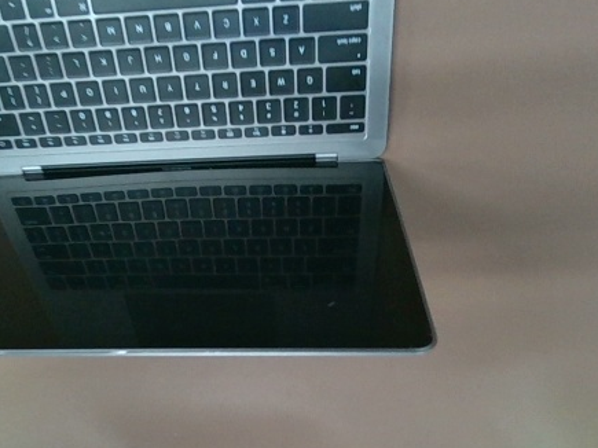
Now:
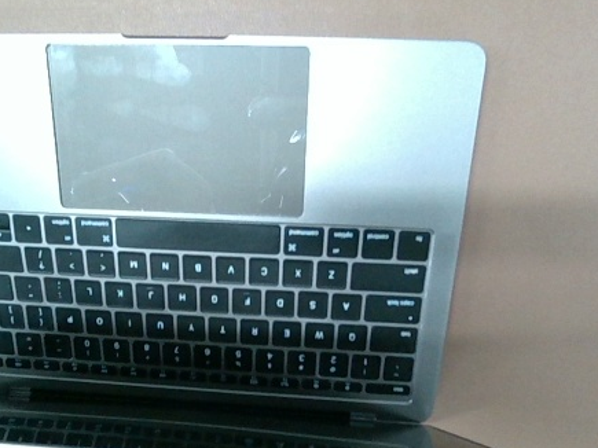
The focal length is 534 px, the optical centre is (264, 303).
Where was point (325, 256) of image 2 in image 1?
[278, 0]
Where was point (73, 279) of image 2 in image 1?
[60, 53]
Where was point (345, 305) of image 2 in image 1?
[301, 49]
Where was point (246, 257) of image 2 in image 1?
[209, 10]
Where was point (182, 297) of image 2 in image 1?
[157, 58]
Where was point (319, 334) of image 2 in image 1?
[281, 81]
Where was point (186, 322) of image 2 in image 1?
[164, 83]
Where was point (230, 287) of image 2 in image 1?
[198, 43]
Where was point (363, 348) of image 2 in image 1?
[320, 90]
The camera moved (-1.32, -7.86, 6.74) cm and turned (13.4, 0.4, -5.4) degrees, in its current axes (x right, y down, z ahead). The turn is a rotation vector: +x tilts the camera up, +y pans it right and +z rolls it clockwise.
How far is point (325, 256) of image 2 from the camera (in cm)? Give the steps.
Same point in image 1: (278, 0)
Lens distortion: small
Without the rotation = (278, 0) rotated by (-13.4, -0.4, 5.4) degrees = (293, 150)
Parallax in y = 150 - 256 = -106 px
Pixels from centre = 150 - 303 = -153 px
Depth = (focal length · move down - pixels from centre · move ahead) / parallax = (534 · (-7.86) - (-153) · 6.74) / (-106) = (-4197.24 - (-1031.22)) / (-106) = -3166.02 / (-106) = 29.9 cm
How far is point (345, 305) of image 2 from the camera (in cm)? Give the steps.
Same point in image 1: (301, 49)
Lens distortion: small
Without the rotation = (301, 49) rotated by (-13.4, -0.4, 5.4) degrees = (311, 193)
Parallax in y = 193 - 305 = -112 px
Pixels from centre = 193 - 303 = -110 px
Depth = (focal length · move down - pixels from centre · move ahead) / parallax = (534 · (-7.86) - (-110) · 6.74) / (-112) = (-4197.24 - (-741.4)) / (-112) = -3455.84 / (-112) = 30.9 cm
